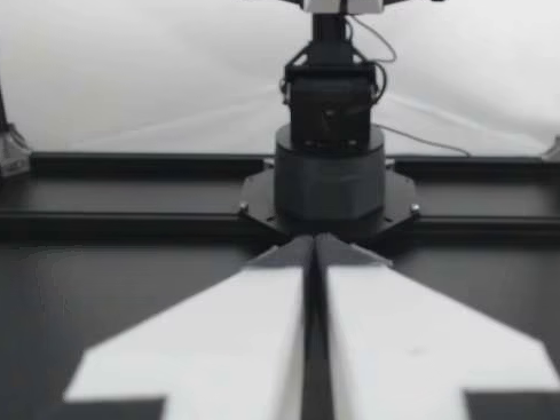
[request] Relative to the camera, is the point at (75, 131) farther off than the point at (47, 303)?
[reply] yes
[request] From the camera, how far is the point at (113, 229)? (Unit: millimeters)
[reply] 789 millimeters
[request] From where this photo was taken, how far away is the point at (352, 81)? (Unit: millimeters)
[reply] 674 millimeters
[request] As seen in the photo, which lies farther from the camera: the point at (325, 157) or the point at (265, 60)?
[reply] the point at (265, 60)
